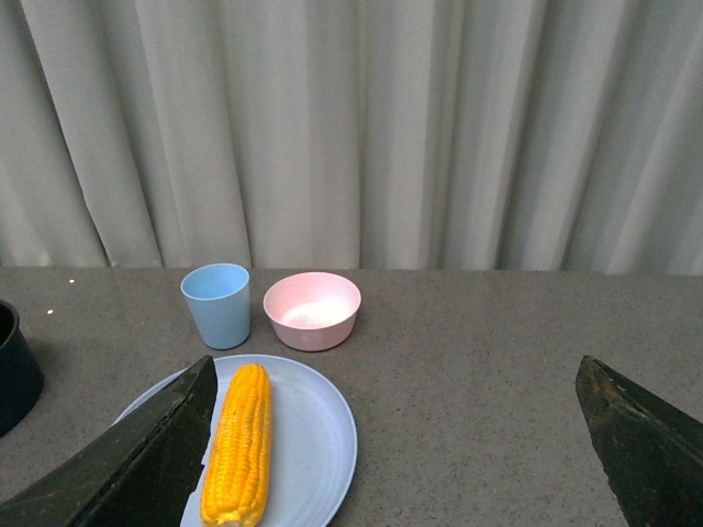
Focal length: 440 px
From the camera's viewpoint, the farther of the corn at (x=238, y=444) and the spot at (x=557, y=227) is the spot at (x=557, y=227).
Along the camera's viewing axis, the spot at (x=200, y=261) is 68.8 centimeters out.
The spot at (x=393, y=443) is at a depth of 41.0 centimeters.
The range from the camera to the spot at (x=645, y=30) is 54.1 centimeters.
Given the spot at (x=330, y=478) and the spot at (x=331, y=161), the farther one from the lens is the spot at (x=331, y=161).
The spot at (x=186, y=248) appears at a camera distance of 68.3 centimeters.
